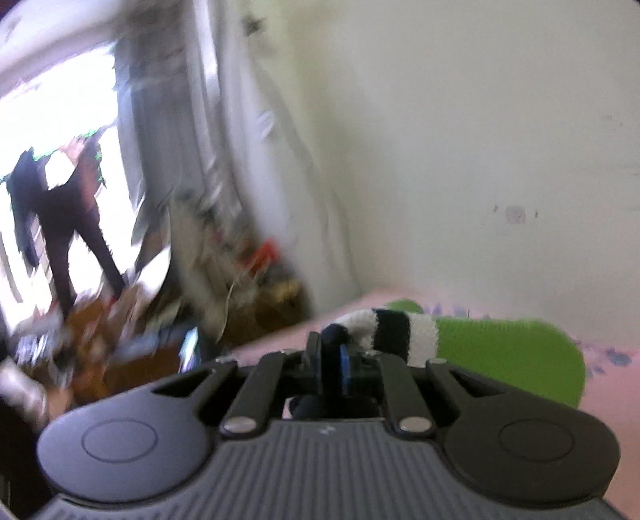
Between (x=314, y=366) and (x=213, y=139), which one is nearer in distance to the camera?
(x=314, y=366)

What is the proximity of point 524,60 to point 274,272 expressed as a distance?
33.47 inches

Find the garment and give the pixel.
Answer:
[480, 348]

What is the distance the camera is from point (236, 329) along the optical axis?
870mm

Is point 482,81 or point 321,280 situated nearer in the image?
point 482,81

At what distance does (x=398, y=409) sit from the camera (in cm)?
6.2

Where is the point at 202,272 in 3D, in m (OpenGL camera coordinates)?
(-0.402, -0.002, -0.889)

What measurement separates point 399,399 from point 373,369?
25 millimetres

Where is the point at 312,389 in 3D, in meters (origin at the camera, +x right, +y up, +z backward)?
(-0.005, -0.037, -0.089)

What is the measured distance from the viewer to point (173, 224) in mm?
863

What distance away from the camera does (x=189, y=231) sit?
2.917 feet

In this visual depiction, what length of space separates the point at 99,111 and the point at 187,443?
2.54 meters

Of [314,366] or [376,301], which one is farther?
[376,301]

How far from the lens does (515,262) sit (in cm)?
42.6

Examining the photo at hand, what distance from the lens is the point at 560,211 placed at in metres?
0.32

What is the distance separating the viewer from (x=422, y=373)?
0.08 m

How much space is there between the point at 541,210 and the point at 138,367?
0.99 meters

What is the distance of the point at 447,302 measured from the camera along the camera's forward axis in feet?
1.91
